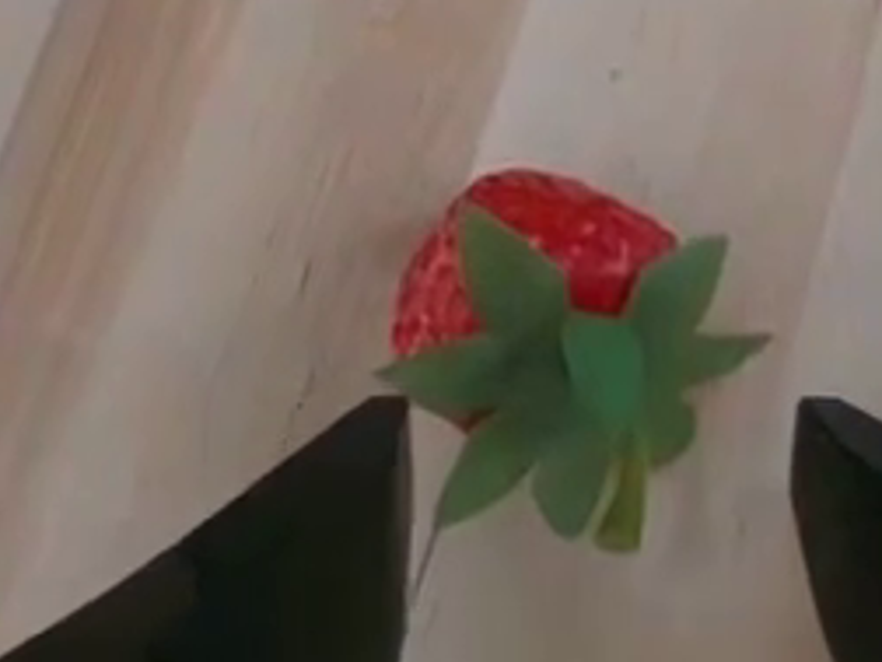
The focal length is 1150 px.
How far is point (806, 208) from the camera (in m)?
0.14
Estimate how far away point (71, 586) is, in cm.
14.8
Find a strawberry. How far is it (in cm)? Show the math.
Pixel: (554, 292)
Edge pixels: (398, 307), (693, 426)
Span in the image = sqrt((693 - 398)^2 + (426 - 307)^2) = 318 px
Actual span ≈ 3.7 cm
Distance = focal length * actual span / span in the image = 1150 * 3.7 / 318 = 13.4 cm
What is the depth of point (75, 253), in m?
0.16
